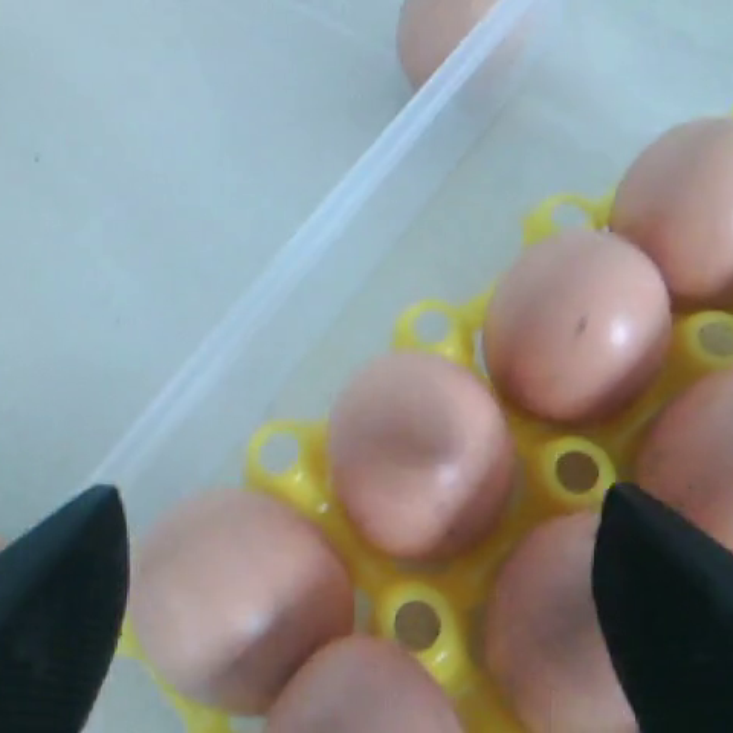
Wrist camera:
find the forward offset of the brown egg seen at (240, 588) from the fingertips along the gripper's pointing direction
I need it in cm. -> approximately 2.2 cm
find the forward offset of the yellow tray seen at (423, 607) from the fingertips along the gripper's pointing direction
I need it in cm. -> approximately 2.5 cm
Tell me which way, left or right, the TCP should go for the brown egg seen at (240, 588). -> left
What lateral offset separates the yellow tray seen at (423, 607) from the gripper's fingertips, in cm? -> right: 1.2 cm
